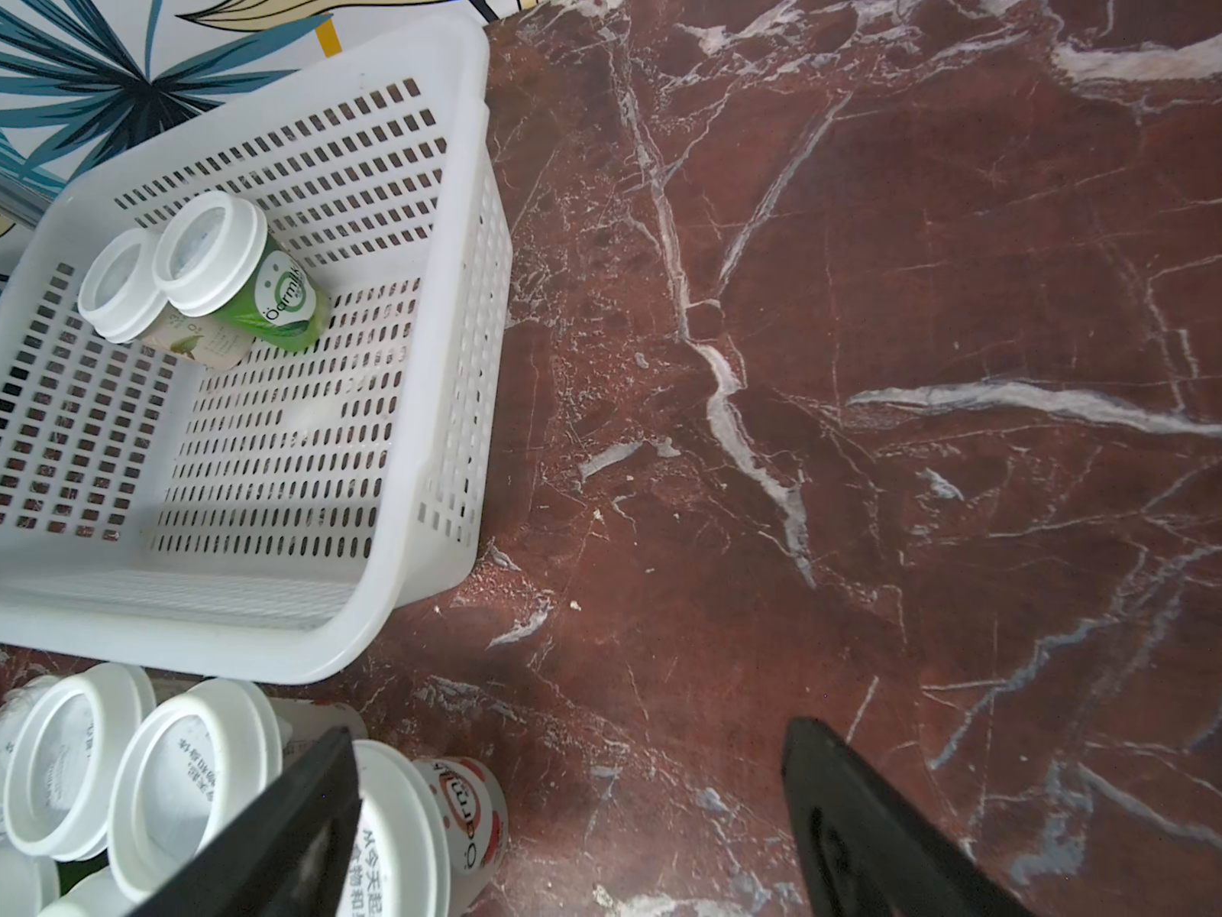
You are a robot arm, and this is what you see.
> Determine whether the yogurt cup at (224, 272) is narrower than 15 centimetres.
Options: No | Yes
Yes
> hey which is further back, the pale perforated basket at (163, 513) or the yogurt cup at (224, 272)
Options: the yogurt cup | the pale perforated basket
the pale perforated basket
